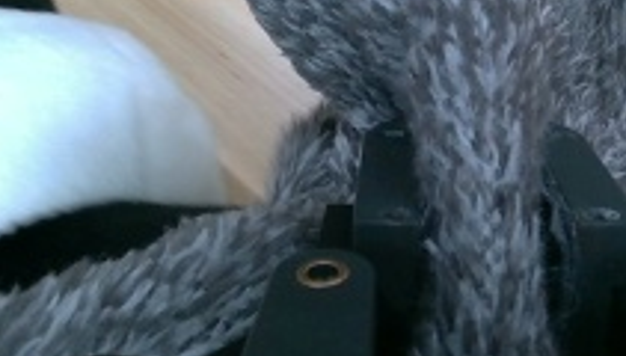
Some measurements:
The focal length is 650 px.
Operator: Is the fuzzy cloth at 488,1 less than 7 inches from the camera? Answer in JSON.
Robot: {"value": true}
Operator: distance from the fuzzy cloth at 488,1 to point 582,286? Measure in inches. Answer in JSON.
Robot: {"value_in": 1.6}
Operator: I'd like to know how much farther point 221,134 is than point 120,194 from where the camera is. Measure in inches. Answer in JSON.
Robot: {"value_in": 3.4}
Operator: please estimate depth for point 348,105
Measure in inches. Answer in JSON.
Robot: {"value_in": 4.4}
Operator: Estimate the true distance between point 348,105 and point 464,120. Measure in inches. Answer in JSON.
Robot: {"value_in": 1.4}
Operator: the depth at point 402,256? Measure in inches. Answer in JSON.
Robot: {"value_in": 3.1}
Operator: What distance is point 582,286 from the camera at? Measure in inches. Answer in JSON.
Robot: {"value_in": 2.9}
